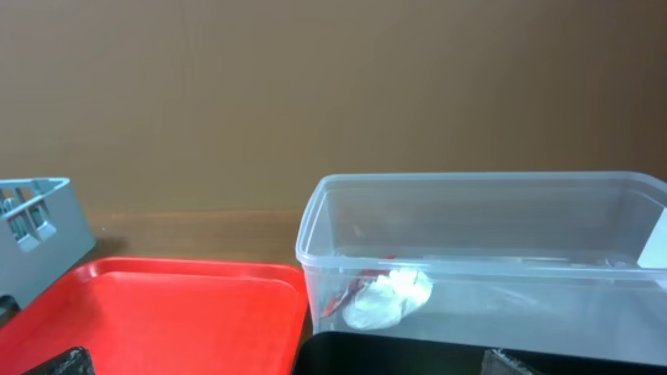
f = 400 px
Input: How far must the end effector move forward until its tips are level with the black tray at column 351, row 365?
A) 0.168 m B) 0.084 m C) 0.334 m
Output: A
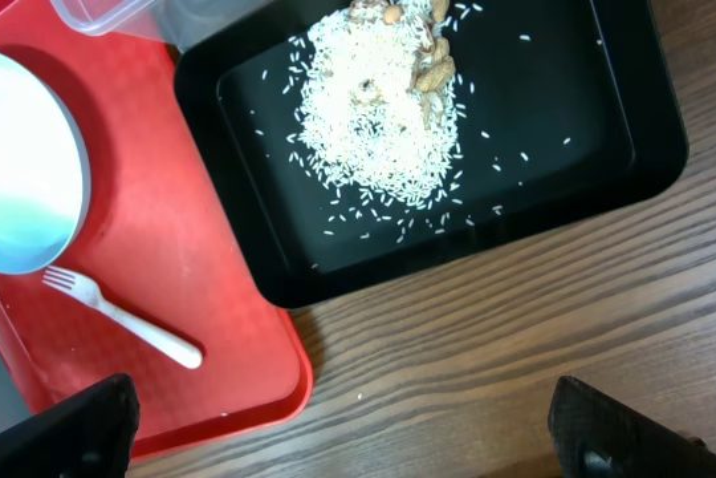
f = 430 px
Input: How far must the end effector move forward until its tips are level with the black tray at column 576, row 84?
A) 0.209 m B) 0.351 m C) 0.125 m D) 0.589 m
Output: A
